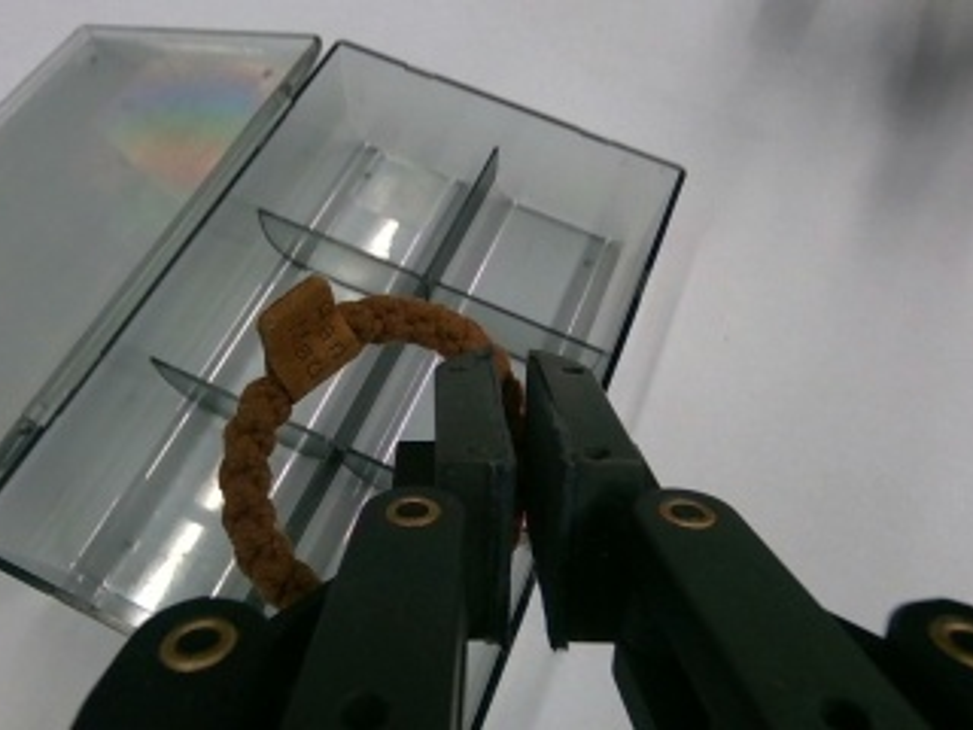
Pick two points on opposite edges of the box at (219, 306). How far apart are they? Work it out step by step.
True size ~ 18.9 cm
Edge pixels: (103, 618), (318, 42)
Size in the image = sqrt((318 - 103)**2 + (618 - 42)**2) = 615 px
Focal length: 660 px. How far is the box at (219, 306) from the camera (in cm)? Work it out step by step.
Distance = focal length * true size / size in the image = 660 * 18.9 / 615 = 20.3 cm
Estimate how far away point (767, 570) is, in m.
0.060
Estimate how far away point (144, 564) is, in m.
0.188
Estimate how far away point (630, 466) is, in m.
0.073
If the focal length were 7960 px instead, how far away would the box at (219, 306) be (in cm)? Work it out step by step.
Distance = focal length * true size / size in the image = 7960 * 18.9 / 615 = 244.6 cm
